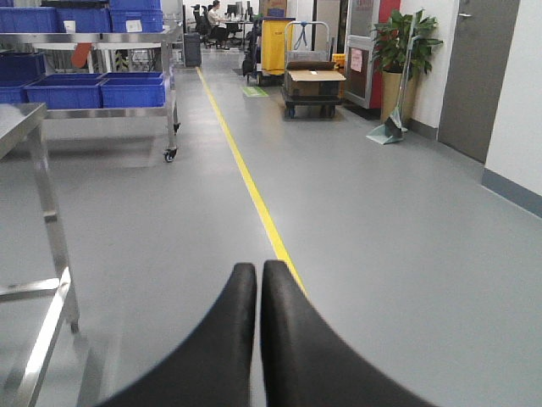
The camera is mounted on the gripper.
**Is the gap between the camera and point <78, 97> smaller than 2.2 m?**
no

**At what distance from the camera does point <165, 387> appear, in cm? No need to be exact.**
6 cm

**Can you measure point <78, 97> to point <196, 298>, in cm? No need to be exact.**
192 cm

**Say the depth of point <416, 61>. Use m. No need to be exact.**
3.55 m

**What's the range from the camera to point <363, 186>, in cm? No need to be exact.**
266 cm

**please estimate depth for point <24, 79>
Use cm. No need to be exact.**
305 cm

